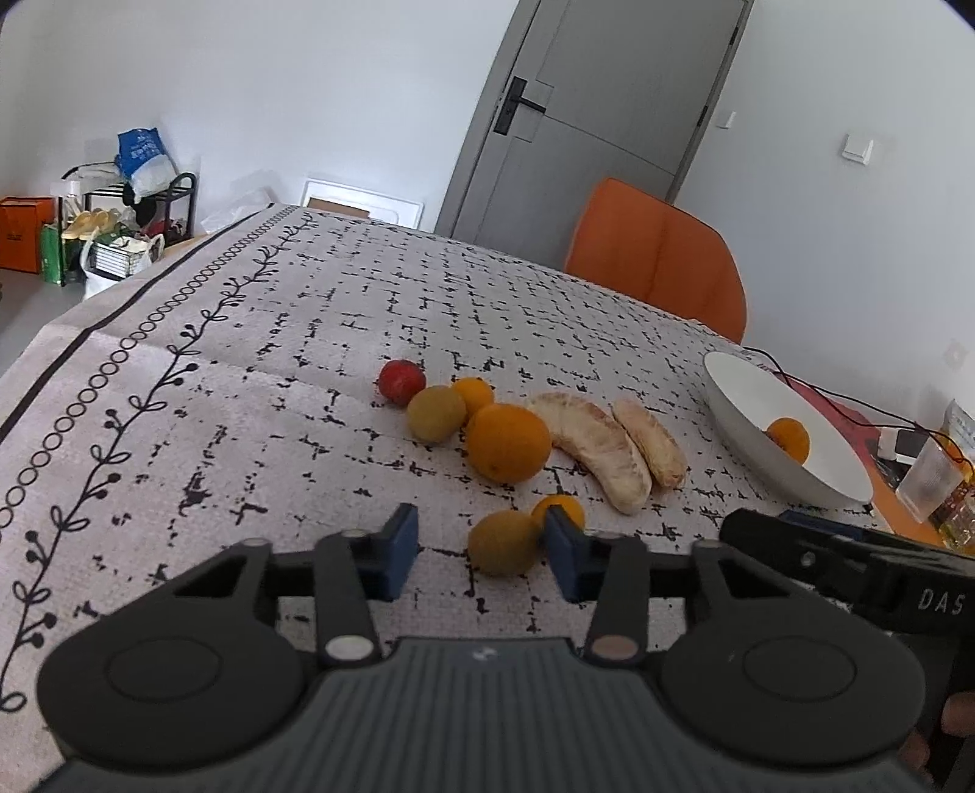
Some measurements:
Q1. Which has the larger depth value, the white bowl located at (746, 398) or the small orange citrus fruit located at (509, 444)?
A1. The white bowl is more distant.

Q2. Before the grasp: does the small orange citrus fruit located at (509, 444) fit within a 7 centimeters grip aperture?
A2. yes

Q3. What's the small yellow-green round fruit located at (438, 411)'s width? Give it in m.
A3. The small yellow-green round fruit located at (438, 411): about 0.028 meters.

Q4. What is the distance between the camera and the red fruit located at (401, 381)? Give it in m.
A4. 0.219 meters from the camera.

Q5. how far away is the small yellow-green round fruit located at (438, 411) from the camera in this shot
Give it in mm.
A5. Around 207 millimeters.

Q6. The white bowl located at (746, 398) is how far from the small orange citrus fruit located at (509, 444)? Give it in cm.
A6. Around 31.8 centimeters, point to point.

